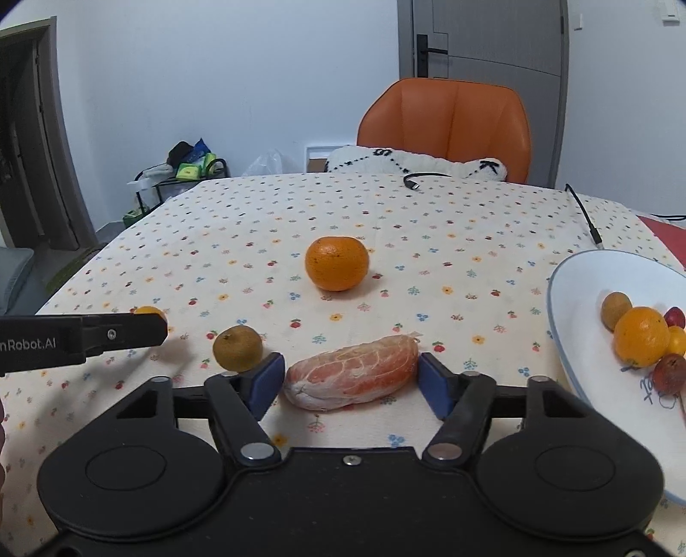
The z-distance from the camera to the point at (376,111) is 80.1 cm.
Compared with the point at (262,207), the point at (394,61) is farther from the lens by 91.6 cm.
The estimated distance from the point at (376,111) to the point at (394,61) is 78.6 cm.
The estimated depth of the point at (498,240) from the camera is 27.7 cm.
